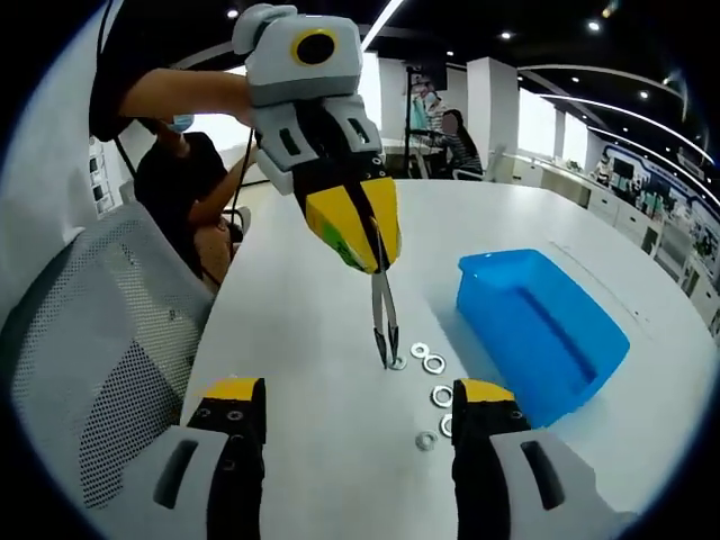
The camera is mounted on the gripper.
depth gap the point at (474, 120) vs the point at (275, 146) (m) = 3.074
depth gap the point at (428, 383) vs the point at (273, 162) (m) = 0.047
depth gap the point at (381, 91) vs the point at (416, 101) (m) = 1.816
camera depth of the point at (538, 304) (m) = 0.216
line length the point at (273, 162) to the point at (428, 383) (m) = 0.180
